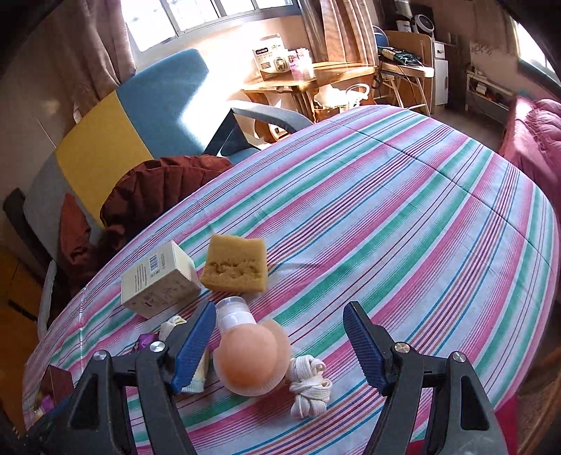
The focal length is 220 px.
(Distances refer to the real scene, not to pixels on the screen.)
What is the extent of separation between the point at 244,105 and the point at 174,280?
2.475 ft

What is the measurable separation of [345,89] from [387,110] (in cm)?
50.5

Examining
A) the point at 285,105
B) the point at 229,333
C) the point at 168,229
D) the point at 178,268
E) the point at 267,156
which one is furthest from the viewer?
the point at 285,105

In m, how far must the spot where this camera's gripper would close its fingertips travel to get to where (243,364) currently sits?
0.072

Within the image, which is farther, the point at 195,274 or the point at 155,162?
the point at 155,162

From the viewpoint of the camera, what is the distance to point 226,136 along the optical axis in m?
0.806

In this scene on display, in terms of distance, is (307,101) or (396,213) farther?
(307,101)

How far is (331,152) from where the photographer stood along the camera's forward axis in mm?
342

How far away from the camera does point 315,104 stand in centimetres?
82.1

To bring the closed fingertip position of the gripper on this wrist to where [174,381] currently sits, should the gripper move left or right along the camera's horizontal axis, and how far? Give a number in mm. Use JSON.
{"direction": "left", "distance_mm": 38}

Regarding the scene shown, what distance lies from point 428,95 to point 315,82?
1.370 meters

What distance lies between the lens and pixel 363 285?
0.199 meters

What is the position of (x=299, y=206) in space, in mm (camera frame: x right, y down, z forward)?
(28, -52, 288)

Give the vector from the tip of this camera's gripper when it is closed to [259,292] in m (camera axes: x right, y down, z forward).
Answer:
(-0.022, 0.015, 0.100)

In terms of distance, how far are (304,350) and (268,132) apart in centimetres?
126.4

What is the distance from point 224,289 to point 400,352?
0.185 m

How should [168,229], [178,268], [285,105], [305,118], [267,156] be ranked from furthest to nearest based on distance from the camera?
[285,105], [305,118], [267,156], [168,229], [178,268]

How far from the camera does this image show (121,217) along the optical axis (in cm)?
46.4

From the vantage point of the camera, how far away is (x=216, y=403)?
0.165 metres

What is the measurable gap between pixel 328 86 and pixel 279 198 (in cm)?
77.4

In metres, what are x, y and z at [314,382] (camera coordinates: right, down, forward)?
(0.027, 0.104, 0.139)

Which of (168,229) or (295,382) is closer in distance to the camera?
(295,382)

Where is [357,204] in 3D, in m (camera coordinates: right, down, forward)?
(0.101, -0.052, 0.262)

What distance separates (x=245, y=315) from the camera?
18.6 cm

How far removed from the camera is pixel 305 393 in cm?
13.3

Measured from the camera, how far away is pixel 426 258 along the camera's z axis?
0.191 meters

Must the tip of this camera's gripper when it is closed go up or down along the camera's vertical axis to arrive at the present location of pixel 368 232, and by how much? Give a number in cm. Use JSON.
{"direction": "up", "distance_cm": 5.0}
